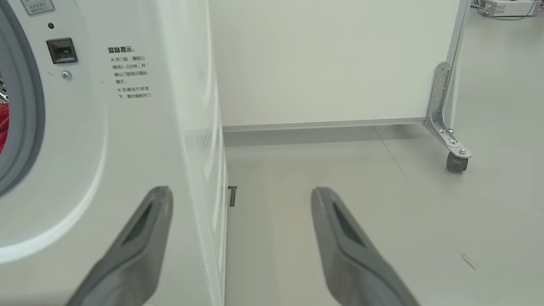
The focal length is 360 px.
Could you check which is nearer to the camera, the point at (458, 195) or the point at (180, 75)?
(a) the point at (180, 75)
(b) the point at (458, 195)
a
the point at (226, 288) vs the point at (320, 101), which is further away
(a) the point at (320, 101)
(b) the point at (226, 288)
a
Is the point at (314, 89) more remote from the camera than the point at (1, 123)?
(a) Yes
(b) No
a
